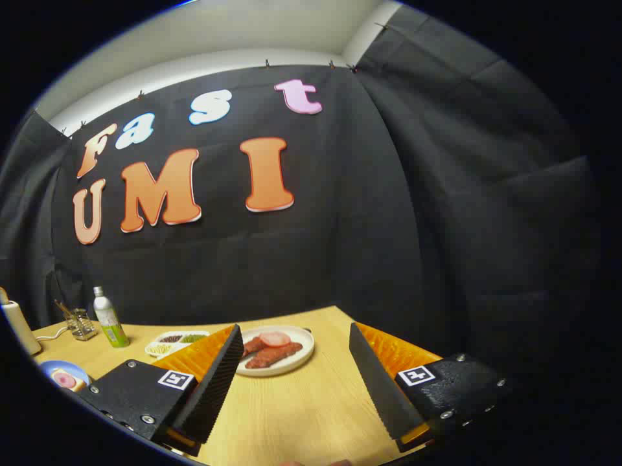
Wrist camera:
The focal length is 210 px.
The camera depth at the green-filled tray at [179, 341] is 0.378 m.
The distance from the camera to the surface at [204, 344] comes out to 0.098 m.
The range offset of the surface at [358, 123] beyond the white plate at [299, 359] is 0.464 m.
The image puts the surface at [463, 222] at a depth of 0.557 m.
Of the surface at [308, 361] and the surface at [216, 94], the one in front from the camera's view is the surface at [308, 361].
